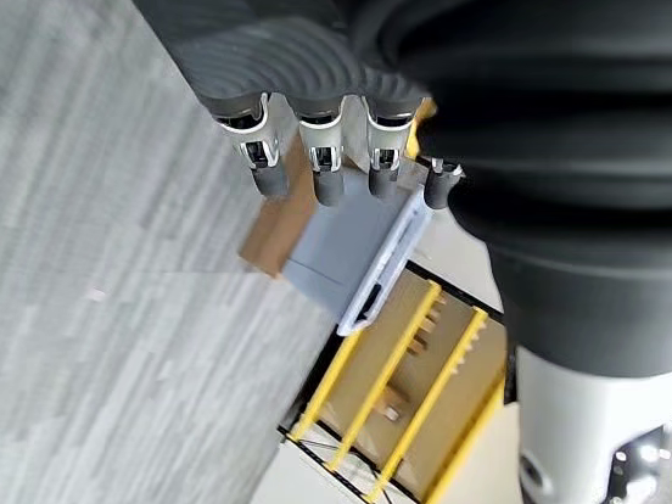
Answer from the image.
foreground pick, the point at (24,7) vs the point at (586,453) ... The point at (586,453).
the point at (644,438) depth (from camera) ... 6 cm.
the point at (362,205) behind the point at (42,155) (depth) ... 38 cm.
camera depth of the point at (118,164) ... 66 cm.
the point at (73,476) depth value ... 97 cm.
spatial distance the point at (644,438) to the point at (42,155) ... 71 cm.
